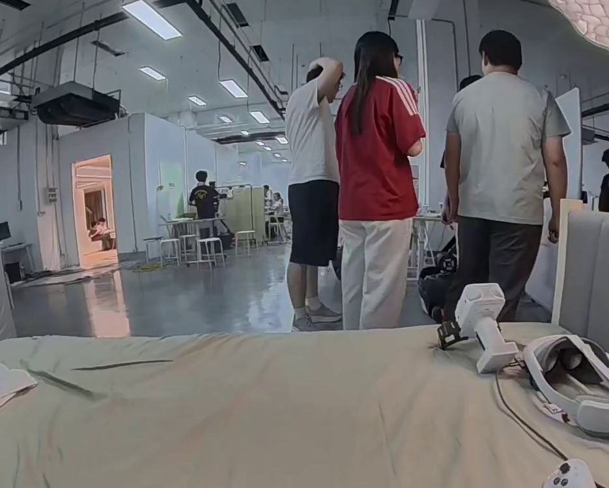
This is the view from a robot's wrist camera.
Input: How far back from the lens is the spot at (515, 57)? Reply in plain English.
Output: 1.33 meters from the camera.
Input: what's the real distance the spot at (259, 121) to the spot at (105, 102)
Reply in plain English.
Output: 3.01 meters
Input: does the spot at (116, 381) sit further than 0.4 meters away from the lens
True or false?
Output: True
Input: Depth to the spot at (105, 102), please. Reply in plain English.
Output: Roughly 6.15 meters.
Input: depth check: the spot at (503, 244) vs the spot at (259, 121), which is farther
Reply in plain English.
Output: I think the spot at (259, 121).
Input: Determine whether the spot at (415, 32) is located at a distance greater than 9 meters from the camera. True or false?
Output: False
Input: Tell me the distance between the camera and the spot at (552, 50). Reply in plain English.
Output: 5.41 meters or so.
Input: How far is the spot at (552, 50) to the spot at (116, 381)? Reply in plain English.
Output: About 7.91 meters apart.
